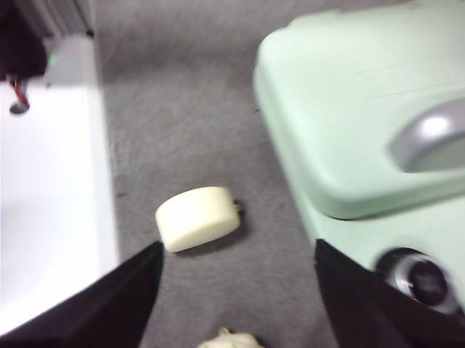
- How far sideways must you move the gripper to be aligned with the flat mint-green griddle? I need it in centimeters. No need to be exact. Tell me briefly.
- 7 cm right, approximately.
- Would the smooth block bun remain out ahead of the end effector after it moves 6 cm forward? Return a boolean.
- true
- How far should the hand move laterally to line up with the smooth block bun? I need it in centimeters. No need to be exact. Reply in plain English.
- 3 cm left to line up with the smooth block bun.
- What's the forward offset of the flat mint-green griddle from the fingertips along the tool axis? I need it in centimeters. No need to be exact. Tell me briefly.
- 12 cm ahead.
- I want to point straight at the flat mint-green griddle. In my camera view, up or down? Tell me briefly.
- Should be up.
